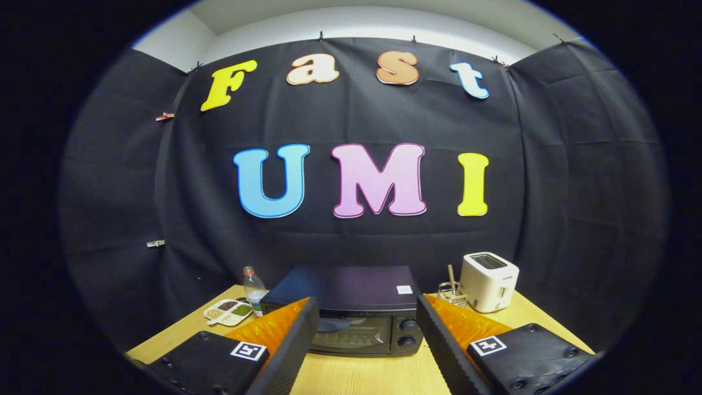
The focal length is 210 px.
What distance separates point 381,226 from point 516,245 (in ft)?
2.360

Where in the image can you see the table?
(361, 390)

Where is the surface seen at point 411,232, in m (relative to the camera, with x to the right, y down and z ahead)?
(0.235, 0.155, 0.786)

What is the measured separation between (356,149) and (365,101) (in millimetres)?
246

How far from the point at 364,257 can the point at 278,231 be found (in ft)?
1.216

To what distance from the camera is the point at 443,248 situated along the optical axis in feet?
2.565

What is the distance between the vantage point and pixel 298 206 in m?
0.801

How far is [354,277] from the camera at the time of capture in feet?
1.671

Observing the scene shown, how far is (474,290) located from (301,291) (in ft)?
1.702

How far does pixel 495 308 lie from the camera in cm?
43.6

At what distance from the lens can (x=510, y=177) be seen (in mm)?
766

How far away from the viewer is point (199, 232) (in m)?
0.810

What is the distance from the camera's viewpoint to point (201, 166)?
810mm

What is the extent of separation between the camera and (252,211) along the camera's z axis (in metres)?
0.808

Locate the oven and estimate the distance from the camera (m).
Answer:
(349, 309), 0.335 m

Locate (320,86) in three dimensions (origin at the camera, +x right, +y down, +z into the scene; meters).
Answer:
(-0.144, -0.560, 0.788)
